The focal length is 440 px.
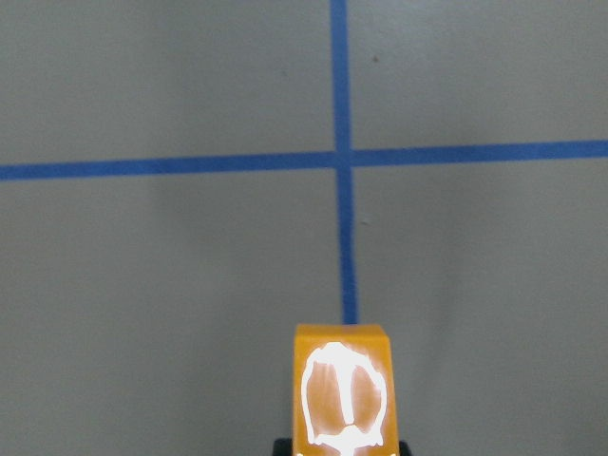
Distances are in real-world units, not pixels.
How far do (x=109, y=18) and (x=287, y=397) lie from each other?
10.17 inches

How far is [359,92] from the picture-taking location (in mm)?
260

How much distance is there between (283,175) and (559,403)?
0.208m

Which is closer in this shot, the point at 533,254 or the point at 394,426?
the point at 394,426

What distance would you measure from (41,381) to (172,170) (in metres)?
0.162

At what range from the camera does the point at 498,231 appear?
0.839ft

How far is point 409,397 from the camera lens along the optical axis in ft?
0.863

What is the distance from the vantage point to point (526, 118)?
0.826 feet

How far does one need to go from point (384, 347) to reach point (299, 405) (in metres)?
0.034

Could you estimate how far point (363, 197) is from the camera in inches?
10.31

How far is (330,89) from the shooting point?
0.858 feet

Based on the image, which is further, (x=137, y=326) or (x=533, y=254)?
(x=137, y=326)

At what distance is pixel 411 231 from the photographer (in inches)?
10.24

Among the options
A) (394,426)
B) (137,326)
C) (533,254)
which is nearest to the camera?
(394,426)

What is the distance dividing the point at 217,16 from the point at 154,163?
3.82 inches

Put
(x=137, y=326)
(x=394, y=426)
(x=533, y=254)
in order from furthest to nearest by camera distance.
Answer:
(x=137, y=326) > (x=533, y=254) > (x=394, y=426)

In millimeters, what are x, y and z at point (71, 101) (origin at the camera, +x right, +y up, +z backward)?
(-146, 79, -275)

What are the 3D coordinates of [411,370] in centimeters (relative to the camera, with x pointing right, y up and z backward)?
(6.4, -8.6, -26.3)

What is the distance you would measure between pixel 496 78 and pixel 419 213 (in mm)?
89

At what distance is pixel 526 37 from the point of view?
250mm

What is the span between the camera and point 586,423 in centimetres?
25.1

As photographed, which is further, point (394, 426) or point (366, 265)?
point (366, 265)

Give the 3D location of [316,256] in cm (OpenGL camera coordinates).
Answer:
(0.7, -1.8, -26.6)
